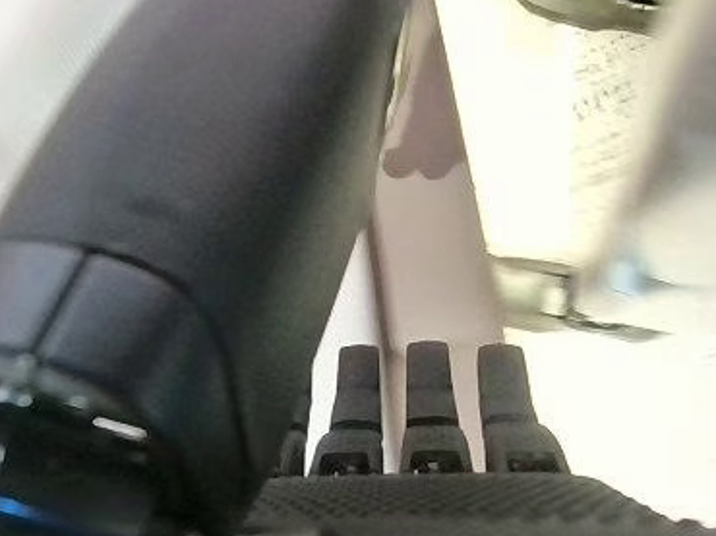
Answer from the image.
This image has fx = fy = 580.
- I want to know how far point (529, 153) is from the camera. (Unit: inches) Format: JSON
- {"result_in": 23.0}
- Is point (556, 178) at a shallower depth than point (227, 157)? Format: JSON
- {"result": false}
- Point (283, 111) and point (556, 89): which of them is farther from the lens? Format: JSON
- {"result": "point (556, 89)"}
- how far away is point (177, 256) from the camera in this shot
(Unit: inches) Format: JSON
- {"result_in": 2.1}
